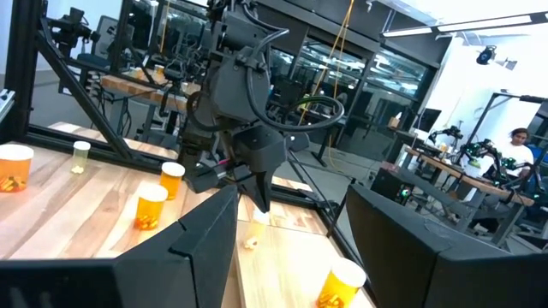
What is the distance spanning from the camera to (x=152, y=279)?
4.3 cm

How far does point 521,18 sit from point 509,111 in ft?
3.825

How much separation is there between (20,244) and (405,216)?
0.469m

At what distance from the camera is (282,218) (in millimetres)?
668

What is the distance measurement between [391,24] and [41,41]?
508.9 centimetres

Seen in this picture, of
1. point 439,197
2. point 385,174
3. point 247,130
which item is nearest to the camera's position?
point 247,130

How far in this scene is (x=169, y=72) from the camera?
5.160 ft

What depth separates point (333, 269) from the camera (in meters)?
0.347

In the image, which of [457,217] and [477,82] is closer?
[457,217]

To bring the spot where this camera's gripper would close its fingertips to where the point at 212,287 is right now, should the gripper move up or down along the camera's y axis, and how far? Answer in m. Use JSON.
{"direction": "down", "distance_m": 0.018}

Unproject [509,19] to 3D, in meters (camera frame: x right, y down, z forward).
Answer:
(2.427, -1.360, 2.826)

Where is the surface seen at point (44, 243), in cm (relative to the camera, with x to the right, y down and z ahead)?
(-30.7, 12.4, 37.1)

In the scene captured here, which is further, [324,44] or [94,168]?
[324,44]

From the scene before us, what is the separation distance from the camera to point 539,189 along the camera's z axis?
2.833 metres

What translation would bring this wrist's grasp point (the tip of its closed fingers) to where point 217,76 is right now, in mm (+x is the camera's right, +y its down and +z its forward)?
(-67, -95, 172)

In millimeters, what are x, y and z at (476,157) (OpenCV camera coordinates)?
(2279, 68, 3079)

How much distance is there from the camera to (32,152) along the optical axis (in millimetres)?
448

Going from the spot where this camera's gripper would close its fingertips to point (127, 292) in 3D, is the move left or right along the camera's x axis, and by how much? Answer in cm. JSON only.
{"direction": "left", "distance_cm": 3.0}

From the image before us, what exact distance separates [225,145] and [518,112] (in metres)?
4.308

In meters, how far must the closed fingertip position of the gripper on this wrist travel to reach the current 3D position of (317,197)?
0.721

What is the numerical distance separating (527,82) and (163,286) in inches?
209.88

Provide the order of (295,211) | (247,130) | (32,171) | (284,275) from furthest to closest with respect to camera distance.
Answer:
(295,211) > (32,171) > (284,275) > (247,130)

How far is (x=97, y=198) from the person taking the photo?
0.497m

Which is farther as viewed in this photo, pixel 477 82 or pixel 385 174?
pixel 477 82

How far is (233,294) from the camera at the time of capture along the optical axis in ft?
1.300

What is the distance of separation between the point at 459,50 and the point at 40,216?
5778mm

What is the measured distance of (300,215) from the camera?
0.721m
